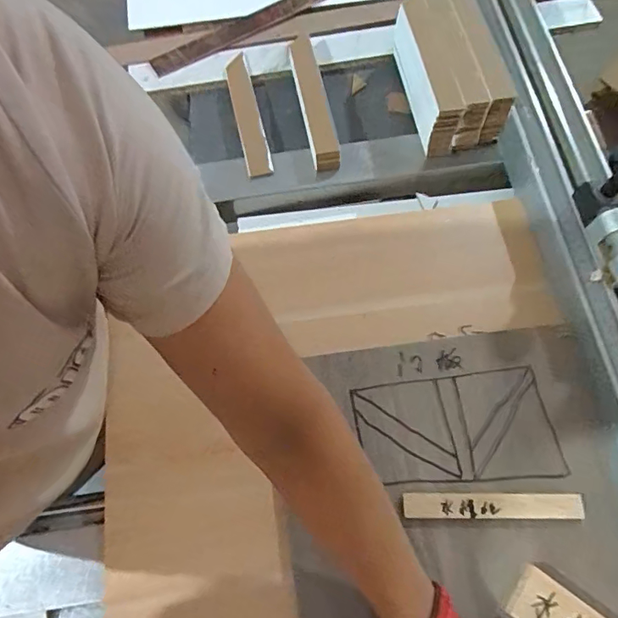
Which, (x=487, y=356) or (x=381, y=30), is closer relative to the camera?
(x=487, y=356)

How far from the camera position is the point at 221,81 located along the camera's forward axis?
758 mm

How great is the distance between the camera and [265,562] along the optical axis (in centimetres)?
49.2

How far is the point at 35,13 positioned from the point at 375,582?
1.432 ft

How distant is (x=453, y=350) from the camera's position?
1.860ft

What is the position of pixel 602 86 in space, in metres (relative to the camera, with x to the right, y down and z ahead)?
(1.084, -0.821, 1.807)

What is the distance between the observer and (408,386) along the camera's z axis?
1.800ft

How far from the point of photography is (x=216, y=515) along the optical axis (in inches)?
20.27

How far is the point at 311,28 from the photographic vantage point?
0.80 metres

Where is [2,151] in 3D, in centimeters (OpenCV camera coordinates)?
(-11.5, -5.9, 18.0)

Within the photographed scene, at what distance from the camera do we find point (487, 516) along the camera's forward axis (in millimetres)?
488

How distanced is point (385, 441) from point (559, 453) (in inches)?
7.28

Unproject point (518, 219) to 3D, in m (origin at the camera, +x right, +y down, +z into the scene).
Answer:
(0.280, -0.119, 0.652)

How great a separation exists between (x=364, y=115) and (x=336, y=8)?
0.21m

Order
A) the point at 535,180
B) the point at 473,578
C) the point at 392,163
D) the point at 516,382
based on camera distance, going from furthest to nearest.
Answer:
the point at 392,163 → the point at 535,180 → the point at 516,382 → the point at 473,578

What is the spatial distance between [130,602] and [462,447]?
0.38 metres

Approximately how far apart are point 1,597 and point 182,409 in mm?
259

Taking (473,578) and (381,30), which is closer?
(473,578)

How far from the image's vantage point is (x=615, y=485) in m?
0.50

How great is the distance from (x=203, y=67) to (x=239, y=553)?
69.6 cm

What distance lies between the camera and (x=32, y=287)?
0.21 metres

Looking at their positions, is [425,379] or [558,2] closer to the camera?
[425,379]

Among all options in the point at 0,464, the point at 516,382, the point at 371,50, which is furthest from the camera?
the point at 371,50
